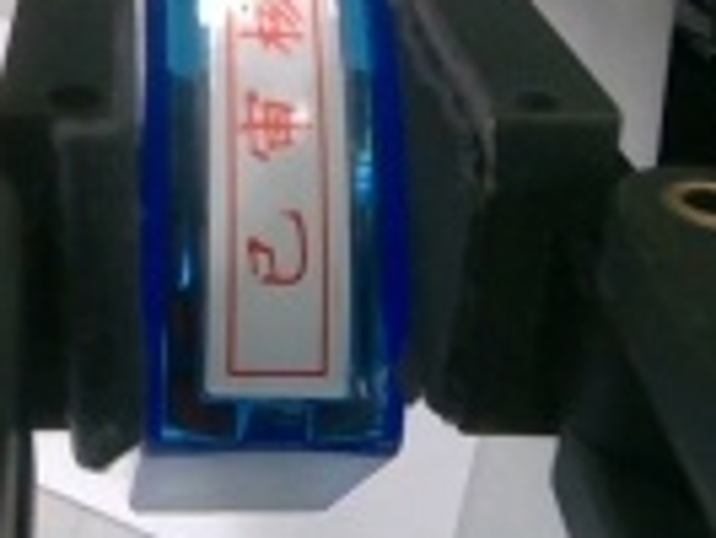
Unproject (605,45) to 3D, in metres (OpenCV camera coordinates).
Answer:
(0.069, -0.065, 0.345)

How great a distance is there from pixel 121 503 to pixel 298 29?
0.551 feet

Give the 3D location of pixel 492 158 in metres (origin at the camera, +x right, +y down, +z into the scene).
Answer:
(0.009, -0.008, 0.085)

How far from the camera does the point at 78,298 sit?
0.09m

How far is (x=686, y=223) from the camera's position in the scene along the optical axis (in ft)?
0.27

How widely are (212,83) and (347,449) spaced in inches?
1.23

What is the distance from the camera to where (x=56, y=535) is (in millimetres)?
235

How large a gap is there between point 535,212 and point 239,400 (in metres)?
0.03

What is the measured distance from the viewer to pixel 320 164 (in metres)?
0.09

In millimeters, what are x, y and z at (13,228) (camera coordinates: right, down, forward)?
(-23, -3, 75)

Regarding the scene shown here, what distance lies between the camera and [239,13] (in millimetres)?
94

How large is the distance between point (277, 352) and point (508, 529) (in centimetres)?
18.2

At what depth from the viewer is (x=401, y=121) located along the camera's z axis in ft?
0.32

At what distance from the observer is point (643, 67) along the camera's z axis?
345mm

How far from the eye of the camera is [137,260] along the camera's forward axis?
88 millimetres

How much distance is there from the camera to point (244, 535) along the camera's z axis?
9.71 inches
